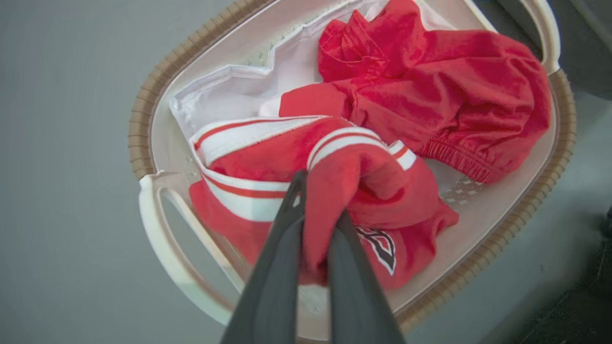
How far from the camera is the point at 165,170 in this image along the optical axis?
170 millimetres

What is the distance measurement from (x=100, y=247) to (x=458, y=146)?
1.425 feet

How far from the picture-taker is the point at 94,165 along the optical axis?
30.2 centimetres

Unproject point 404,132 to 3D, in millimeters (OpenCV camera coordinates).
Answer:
(80, -40, 191)

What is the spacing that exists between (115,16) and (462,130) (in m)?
0.457

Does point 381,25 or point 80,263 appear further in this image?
point 80,263

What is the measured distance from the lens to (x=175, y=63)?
0.562ft

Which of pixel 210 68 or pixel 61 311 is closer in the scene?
pixel 210 68

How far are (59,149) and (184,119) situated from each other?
259mm

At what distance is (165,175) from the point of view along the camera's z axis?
6.50 inches

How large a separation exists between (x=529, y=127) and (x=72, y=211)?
516 millimetres

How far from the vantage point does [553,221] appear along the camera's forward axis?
1.122 ft

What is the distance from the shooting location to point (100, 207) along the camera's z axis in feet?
0.987

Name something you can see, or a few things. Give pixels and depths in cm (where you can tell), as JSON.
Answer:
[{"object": "plainer red garment", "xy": [450, 100], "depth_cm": 18.8}, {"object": "white liner", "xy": [229, 90], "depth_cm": 21.6}, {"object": "striped red garment", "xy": [257, 157]}, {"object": "basket", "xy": [143, 129], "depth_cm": 15.8}]

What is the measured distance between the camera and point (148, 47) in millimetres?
311

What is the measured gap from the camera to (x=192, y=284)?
0.399 feet

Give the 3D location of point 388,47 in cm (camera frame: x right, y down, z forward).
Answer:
(7.3, -12.0, 20.7)
